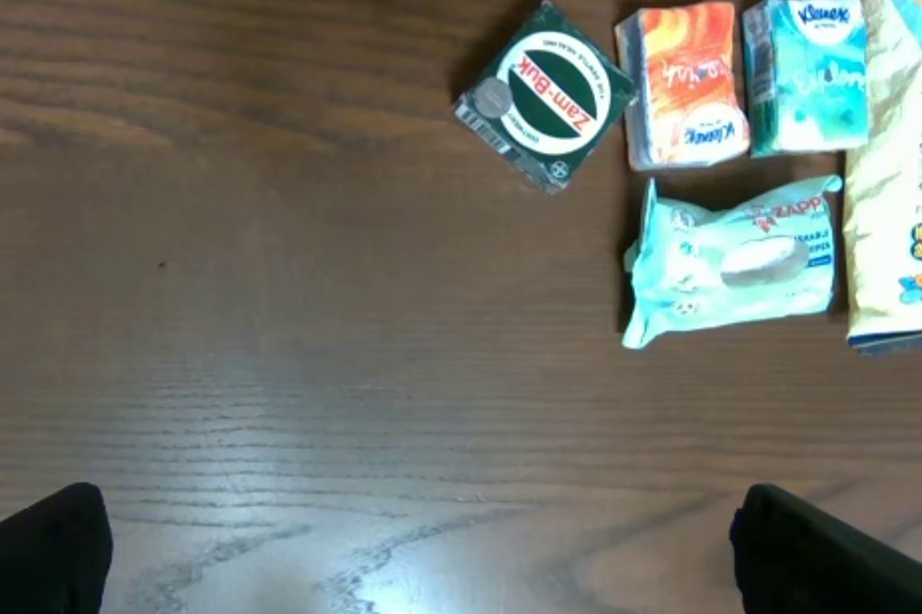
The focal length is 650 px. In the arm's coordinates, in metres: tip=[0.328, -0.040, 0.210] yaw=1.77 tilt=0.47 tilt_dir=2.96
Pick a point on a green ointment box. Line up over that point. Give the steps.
Green ointment box: at (551, 94)
Spot straight below the gripper: (329, 353)
Offset right in the picture: about 0.099 m
Offset up in the picture: about 0.120 m
Picture right, in the arm's axes = (cos(yaw), sin(yaw)) = (cos(1.77), sin(1.77)) = (-0.198, 0.980)
Picture up, in the arm's axes = (-sin(yaw), cos(yaw)) = (-0.980, -0.198)
Move = offset right * picture right + offset up * picture up = 0.099 * (-0.198, 0.980) + 0.120 * (-0.980, -0.198) = (-0.137, 0.073) m
Goal = tip + move = (0.328, -0.040) + (-0.137, 0.073) = (0.191, 0.033) m
Length of the move = sqrt((-0.137)^2 + 0.073^2) = 0.155 m
Lined up to begin with (within 0.02 m)? 0.155 >= 0.02, so no
